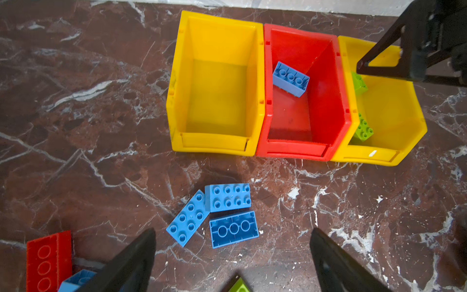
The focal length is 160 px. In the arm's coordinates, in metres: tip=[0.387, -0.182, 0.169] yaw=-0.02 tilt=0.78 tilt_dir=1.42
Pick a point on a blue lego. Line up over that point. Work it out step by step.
Blue lego: pixel (289, 79)
Where the gripper would land: (217, 217)
Gap right in the picture: about 0.123 m
Gap up in the picture: about 0.212 m
Picture right, in the arm's axes = (cos(yaw), sin(yaw)) = (cos(-0.02), sin(-0.02)) = (1.000, -0.020)
Picture up, in the arm's axes = (-sin(yaw), cos(yaw)) = (0.020, 1.000)
Move = gap right * picture right + gap up * picture up = 0.123 * (1.000, -0.020) + 0.212 * (0.020, 1.000) = (0.127, 0.210) m
Goal = tip + move = (0.387, -0.182) + (0.127, 0.210) = (0.514, 0.028) m
Length of the move = sqrt(0.127^2 + 0.210^2) = 0.245 m
Lined up before the move (within 0.02 m)? 0.245 >= 0.02, so no
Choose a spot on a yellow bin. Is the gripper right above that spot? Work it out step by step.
Yellow bin: pixel (214, 105)
Where the gripper would land: (217, 217)
Gap right in the picture: about -0.007 m
Gap up in the picture: about 0.168 m
Picture right, in the arm's axes = (cos(yaw), sin(yaw)) = (cos(-0.02), sin(-0.02)) = (1.000, -0.020)
Picture up, in the arm's axes = (-sin(yaw), cos(yaw)) = (0.020, 1.000)
Move = gap right * picture right + gap up * picture up = -0.007 * (1.000, -0.020) + 0.168 * (0.020, 1.000) = (-0.004, 0.168) m
Goal = tip + move = (0.387, -0.182) + (-0.004, 0.168) = (0.383, -0.014) m
Length of the move = sqrt((-0.004)^2 + 0.168^2) = 0.168 m
Lined up (within 0.02 m)? 0.168 >= 0.02, so no
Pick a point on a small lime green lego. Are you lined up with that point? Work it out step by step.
Small lime green lego: pixel (360, 87)
Where the gripper would land: (217, 217)
Gap right in the picture: about 0.271 m
Gap up in the picture: about 0.212 m
Picture right, in the arm's axes = (cos(yaw), sin(yaw)) = (cos(-0.02), sin(-0.02)) = (1.000, -0.020)
Picture up, in the arm's axes = (-sin(yaw), cos(yaw)) = (0.020, 1.000)
Move = gap right * picture right + gap up * picture up = 0.271 * (1.000, -0.020) + 0.212 * (0.020, 1.000) = (0.275, 0.207) m
Goal = tip + move = (0.387, -0.182) + (0.275, 0.207) = (0.662, 0.025) m
Length of the move = sqrt(0.275^2 + 0.207^2) = 0.344 m
Lined up (within 0.02 m)? 0.344 >= 0.02, so no
